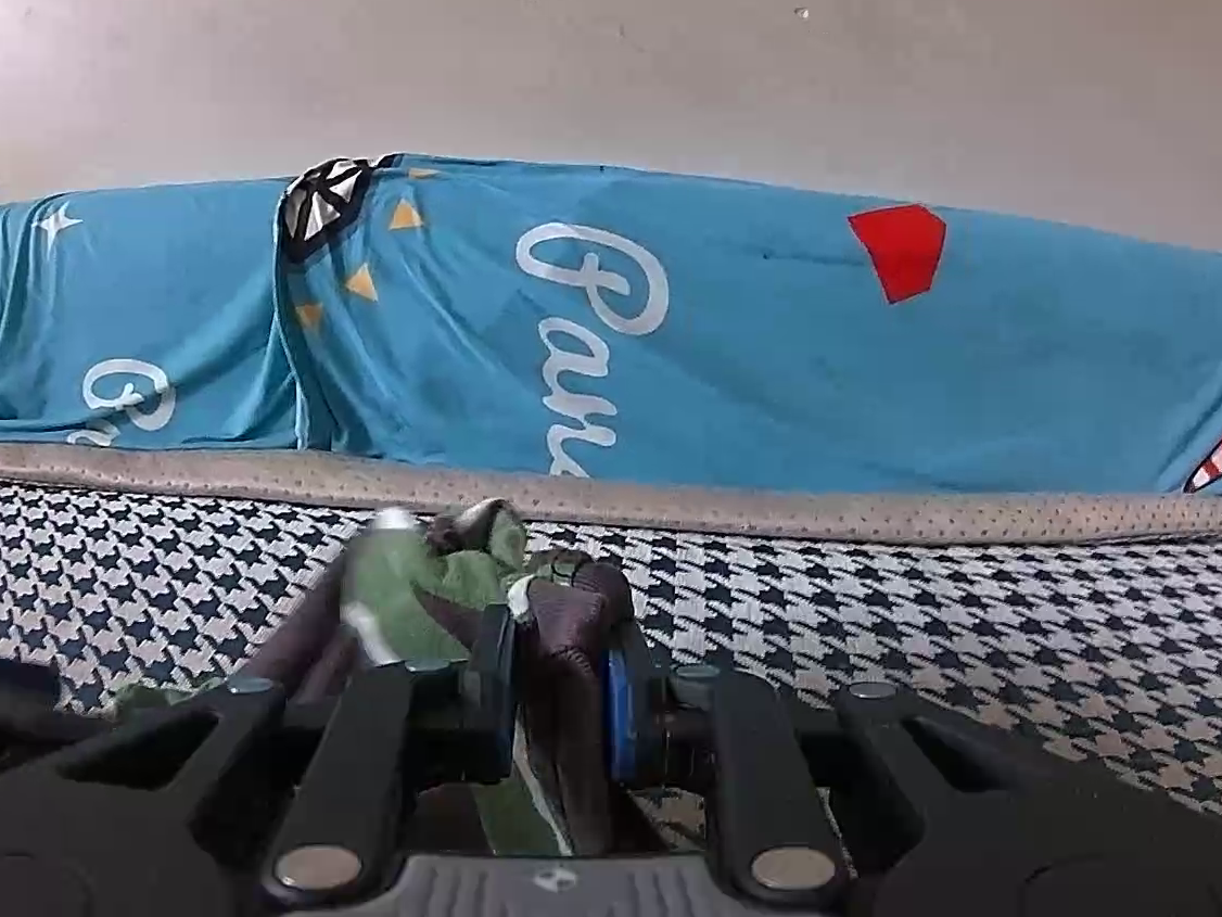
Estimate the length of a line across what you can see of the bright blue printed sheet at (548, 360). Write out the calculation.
Physical span ≈ 17.2 cm
Edges: (542, 471), (560, 166)
Span in the image = sqrt((560 - 542)^2 + (471 - 166)^2) = 306 px
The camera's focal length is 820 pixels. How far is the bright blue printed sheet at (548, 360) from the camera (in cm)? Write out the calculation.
Distance from the camera = focal length * physical span / span in the image = 820 * 17.2 / 306 = 46.1 cm
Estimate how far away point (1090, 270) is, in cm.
41.2
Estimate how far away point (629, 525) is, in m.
0.412
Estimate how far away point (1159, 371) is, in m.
0.410
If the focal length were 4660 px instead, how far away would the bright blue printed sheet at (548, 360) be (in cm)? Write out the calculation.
Distance from the camera = focal length * physical span / span in the image = 4660 * 17.2 / 306 = 261.9 cm
